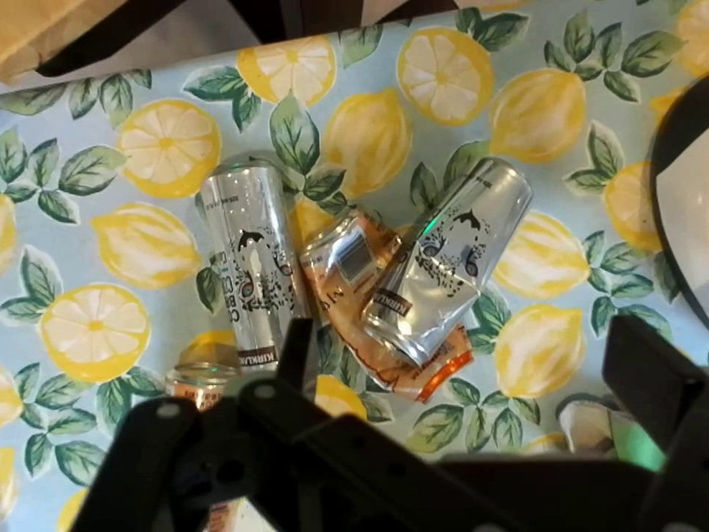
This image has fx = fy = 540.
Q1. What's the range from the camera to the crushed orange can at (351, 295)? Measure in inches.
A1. That's 15.3 inches.

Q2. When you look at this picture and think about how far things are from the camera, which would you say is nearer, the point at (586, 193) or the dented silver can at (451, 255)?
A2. The dented silver can at (451, 255) is closest.

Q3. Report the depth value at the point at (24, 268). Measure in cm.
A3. 41.7 centimetres.

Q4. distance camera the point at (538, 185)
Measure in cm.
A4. I'd say 43.3 centimetres.

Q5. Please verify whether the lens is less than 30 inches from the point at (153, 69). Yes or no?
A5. yes

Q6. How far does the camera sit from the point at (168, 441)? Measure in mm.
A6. 98 millimetres.

